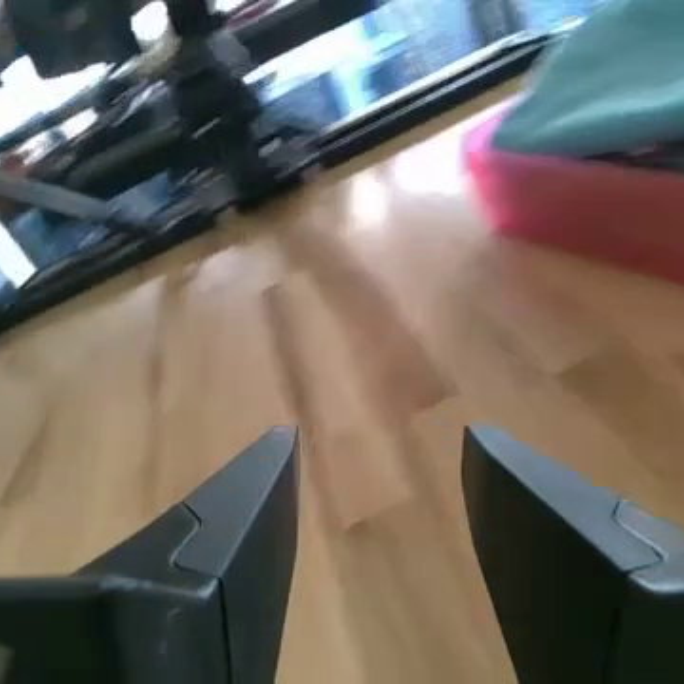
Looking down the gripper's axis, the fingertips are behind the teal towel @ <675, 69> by 27.5 cm.
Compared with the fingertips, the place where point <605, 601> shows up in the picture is lower.
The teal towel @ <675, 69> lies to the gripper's right.
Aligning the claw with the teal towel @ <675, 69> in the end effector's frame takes 18.4 cm to the right and 8.0 cm up.
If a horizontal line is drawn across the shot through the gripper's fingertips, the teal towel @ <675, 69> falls above it.
